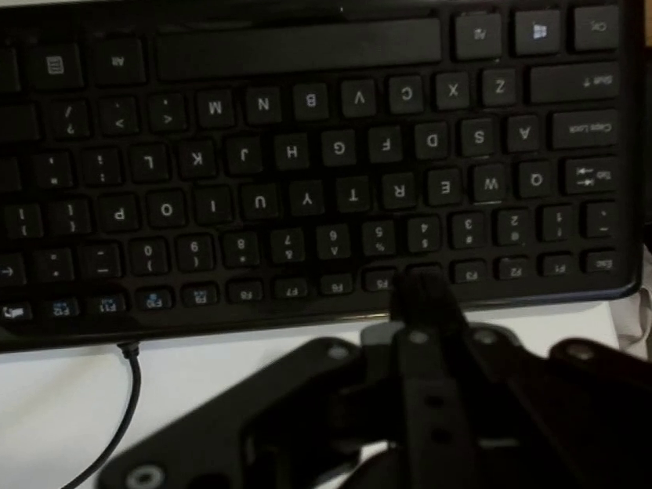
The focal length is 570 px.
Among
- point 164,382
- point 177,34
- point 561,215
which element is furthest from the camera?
point 164,382

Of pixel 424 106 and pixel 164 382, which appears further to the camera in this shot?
pixel 164 382

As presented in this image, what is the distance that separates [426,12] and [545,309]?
0.148 meters

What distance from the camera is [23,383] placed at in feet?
0.878

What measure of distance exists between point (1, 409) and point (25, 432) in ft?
0.051

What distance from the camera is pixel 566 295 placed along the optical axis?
25.3 cm

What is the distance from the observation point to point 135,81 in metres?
0.223

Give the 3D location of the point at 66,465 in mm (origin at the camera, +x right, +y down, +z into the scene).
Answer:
(-128, 109, 277)

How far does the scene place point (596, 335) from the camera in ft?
0.929

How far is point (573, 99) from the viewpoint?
0.236m

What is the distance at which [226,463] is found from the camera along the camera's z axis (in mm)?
89

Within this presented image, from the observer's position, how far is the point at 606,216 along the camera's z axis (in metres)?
0.246

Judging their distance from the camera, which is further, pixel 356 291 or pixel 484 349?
pixel 356 291

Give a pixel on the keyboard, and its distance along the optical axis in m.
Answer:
[213,144], 0.229 m

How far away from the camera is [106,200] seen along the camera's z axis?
0.753 ft

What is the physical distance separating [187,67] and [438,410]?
0.578 feet

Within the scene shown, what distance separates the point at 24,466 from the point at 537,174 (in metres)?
0.275

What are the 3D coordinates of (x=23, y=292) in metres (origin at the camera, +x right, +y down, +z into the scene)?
(-0.126, 0.020, 0.235)
